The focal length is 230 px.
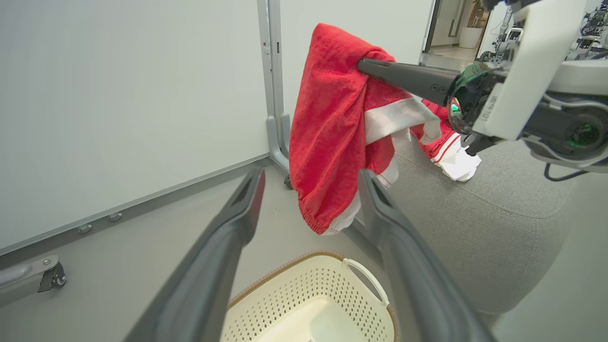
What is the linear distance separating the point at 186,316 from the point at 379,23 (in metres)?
1.256

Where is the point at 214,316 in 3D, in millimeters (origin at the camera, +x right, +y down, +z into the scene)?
(-23, 39, 58)

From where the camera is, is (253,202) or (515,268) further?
(515,268)

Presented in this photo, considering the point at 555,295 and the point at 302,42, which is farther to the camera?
the point at 302,42

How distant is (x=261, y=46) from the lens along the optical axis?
77.5cm

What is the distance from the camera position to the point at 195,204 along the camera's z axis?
0.824m

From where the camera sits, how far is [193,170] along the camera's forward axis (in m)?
0.809

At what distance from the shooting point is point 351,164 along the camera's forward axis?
0.222 m

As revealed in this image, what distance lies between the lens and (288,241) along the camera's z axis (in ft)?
2.294

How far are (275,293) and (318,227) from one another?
0.292m

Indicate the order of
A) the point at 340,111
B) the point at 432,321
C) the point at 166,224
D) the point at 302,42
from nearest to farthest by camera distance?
the point at 432,321 → the point at 340,111 → the point at 166,224 → the point at 302,42

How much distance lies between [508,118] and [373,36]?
1100 millimetres

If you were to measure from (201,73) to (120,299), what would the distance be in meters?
0.640

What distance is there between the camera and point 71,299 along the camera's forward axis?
1.751 feet

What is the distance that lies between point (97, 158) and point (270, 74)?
583mm

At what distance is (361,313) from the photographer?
0.475 m

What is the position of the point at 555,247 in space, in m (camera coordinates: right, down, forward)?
(0.407, 0.138, 0.357)

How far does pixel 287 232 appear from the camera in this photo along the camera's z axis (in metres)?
0.730

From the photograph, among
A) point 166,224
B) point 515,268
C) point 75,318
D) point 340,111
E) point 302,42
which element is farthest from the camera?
point 302,42

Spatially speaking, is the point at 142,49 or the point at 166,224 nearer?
the point at 142,49

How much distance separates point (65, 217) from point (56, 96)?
1.135 ft

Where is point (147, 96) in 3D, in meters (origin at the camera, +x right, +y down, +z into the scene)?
(-0.440, -0.186, 0.630)

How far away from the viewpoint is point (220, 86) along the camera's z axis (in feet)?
2.445
